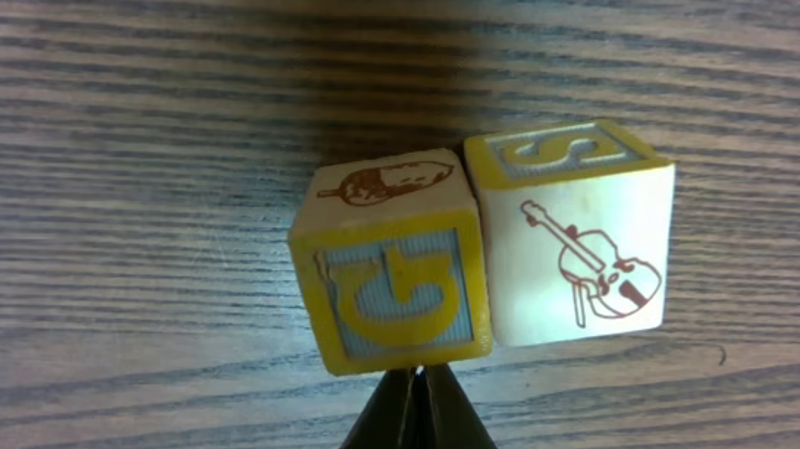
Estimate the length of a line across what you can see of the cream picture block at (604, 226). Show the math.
Real size ≈ 2.9 cm
Opposite edges: (485, 242), (670, 218)
Size in the image = √((670 - 485)² + (242 - 218)²) = 187 px
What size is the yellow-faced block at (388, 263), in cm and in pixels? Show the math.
Real size ≈ 3.9 cm
Opposite edges: (373, 162), (405, 365)
Size in the image = √((405 - 373)² + (365 - 162)²) = 206 px
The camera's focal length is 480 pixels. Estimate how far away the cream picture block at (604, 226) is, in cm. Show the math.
Distance = focal length · real size / size in the image = 480 · 2.9 / 187 = 7.4 cm
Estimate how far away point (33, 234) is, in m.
0.104
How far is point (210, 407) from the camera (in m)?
0.127
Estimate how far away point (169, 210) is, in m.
0.103
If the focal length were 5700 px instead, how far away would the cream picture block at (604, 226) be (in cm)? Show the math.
Distance = focal length · real size / size in the image = 5700 · 2.9 / 187 = 88.4 cm
